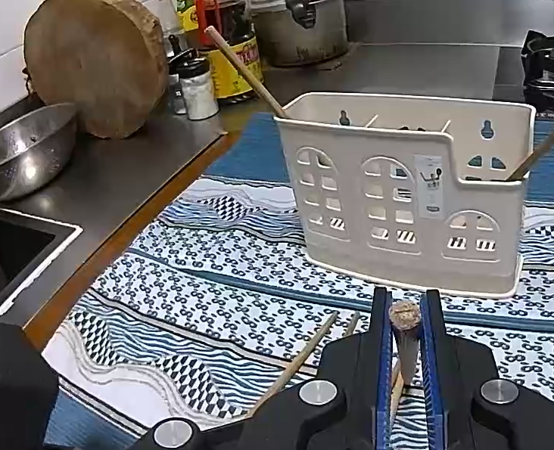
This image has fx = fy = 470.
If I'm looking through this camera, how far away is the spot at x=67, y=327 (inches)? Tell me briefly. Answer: Somewhere near 16.8 inches.
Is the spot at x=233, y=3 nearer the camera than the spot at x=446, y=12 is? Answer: Yes
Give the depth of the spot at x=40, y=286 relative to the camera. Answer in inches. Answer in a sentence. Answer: The camera is 21.2 inches from the spot at x=40, y=286.
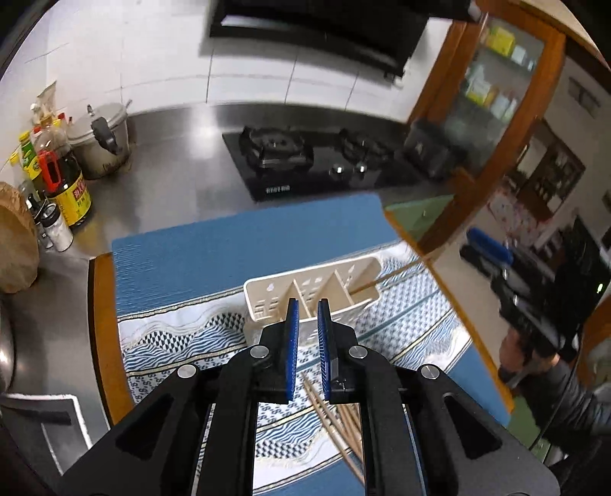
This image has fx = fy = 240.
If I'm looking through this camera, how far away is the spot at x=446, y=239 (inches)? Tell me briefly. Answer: Somewhere near 50.9 inches.
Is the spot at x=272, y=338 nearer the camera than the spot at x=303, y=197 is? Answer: Yes
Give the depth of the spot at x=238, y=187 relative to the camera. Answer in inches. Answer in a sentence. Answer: The camera is 24.0 inches from the spot at x=238, y=187.
